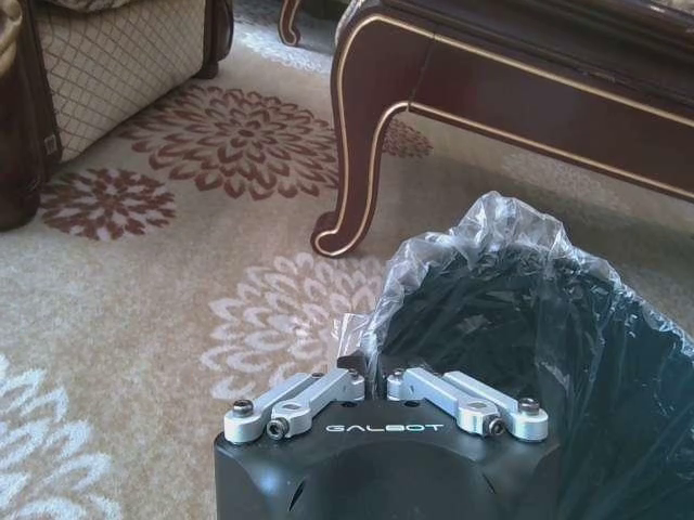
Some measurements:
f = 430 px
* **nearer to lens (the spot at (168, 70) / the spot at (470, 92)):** the spot at (470, 92)
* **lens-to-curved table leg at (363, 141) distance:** 652 millimeters
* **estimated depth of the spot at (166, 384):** 527 millimeters
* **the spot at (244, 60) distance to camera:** 1459 millimeters
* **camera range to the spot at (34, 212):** 672 millimeters
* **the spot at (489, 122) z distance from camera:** 611 millimeters
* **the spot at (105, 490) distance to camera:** 426 millimeters
